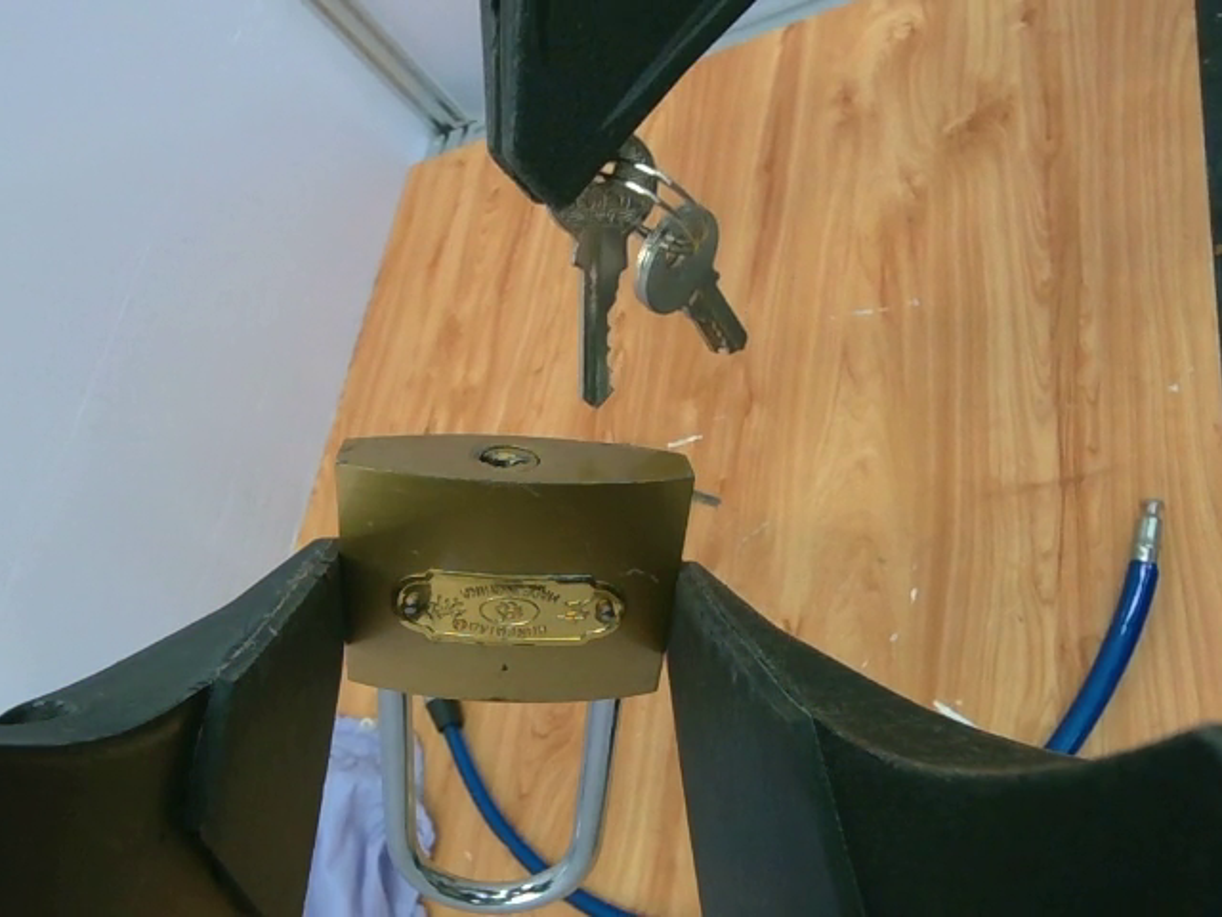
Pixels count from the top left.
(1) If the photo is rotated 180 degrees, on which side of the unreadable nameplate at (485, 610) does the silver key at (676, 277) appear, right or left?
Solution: left
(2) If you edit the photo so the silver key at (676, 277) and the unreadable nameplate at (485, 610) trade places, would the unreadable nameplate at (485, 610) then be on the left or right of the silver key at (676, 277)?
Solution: right
